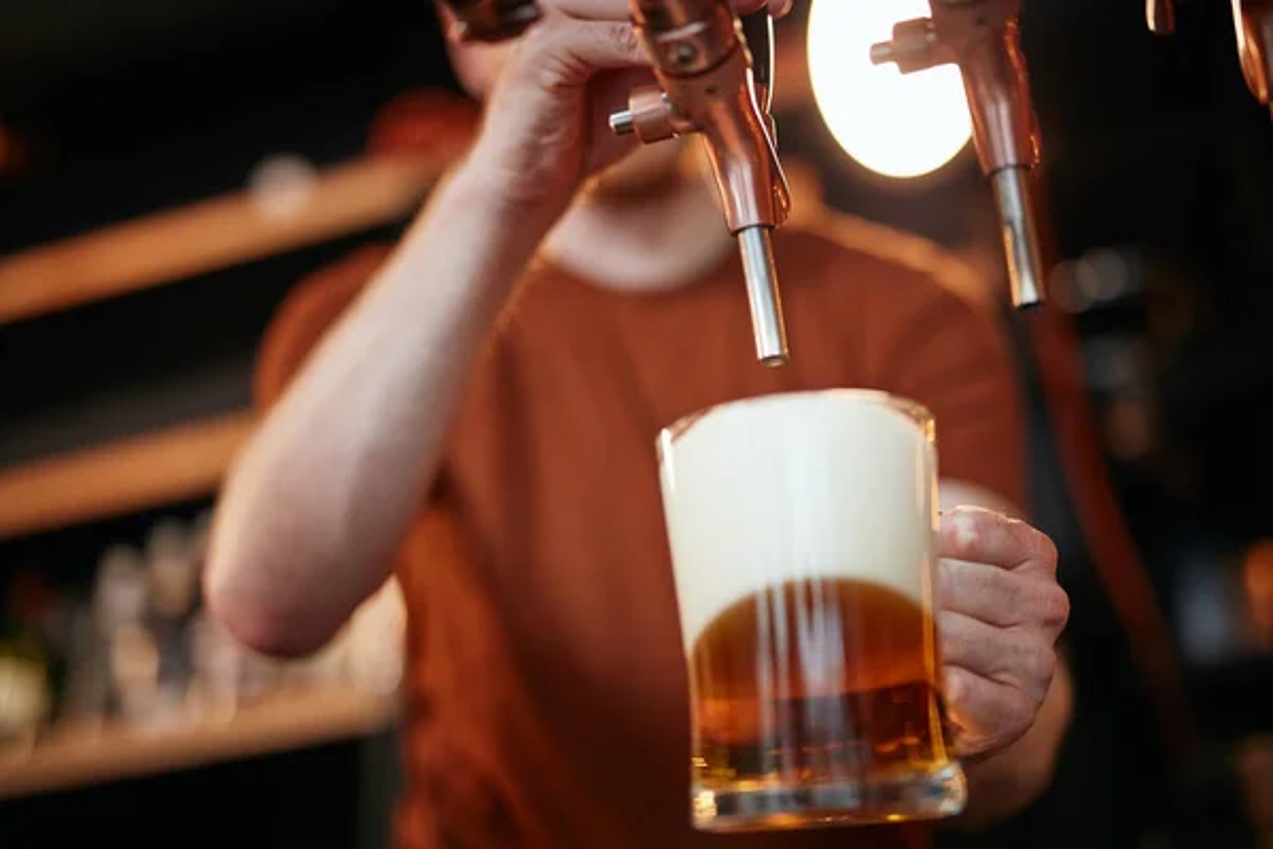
For the surface at column 363, row 538 and the beer mug located at column 811, row 612, whose distance to the camera is larger?

the surface at column 363, row 538

In terms of distance from the camera, does the surface at column 416, row 310 exceed the surface at column 688, row 109? (yes/no)

yes

How far apart are the beer mug located at column 811, row 612 and the surface at column 747, row 134 in real space, point to point?

~0.165 m

For this image, determine the depth of the surface at column 747, row 134.

~0.739 m

Work out how far the surface at column 416, row 310 is from the surface at column 363, row 538.

~0.121 m

